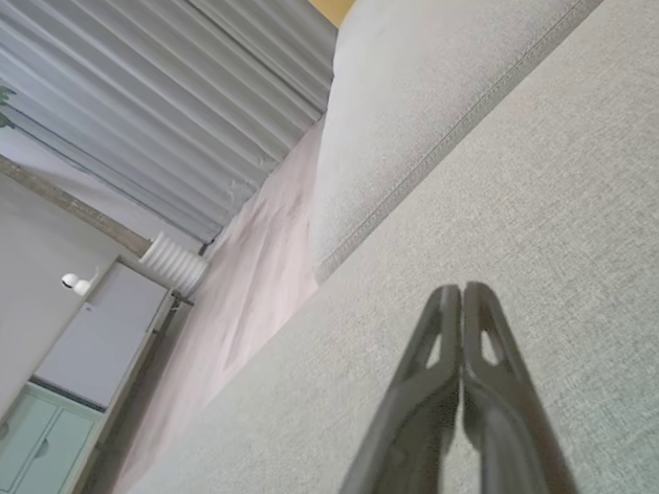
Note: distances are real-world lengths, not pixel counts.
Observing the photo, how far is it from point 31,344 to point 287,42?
225.2 cm

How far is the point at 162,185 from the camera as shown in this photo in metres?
4.086

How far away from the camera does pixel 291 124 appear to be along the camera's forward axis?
149.98 inches

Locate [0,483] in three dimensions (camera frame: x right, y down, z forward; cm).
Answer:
(-112.6, 82.6, 205.1)

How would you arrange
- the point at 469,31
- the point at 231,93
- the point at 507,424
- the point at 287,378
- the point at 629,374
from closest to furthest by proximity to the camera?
the point at 507,424 → the point at 629,374 → the point at 287,378 → the point at 469,31 → the point at 231,93

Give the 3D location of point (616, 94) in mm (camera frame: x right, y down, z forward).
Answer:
(143, -78, 238)

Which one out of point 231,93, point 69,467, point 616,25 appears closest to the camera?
point 616,25

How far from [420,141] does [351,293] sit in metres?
0.272

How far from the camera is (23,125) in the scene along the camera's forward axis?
3.913 metres

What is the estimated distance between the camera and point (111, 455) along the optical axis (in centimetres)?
252.4

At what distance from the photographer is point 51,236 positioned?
3.332 metres

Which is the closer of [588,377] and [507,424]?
[507,424]

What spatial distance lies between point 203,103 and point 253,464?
3.716m

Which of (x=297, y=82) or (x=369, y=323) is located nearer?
(x=369, y=323)

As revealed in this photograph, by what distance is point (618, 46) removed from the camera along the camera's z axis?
0.269 metres

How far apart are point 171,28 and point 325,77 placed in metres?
0.971

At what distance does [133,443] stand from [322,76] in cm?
245.5

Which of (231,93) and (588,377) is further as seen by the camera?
(231,93)

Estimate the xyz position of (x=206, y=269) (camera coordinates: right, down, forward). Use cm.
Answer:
(-75.7, 14.8, 358.8)

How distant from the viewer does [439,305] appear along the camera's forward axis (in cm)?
9.3

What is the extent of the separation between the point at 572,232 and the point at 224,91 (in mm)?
3766

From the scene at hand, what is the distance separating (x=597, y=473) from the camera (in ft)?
0.452

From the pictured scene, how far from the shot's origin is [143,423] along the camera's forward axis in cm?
250.9
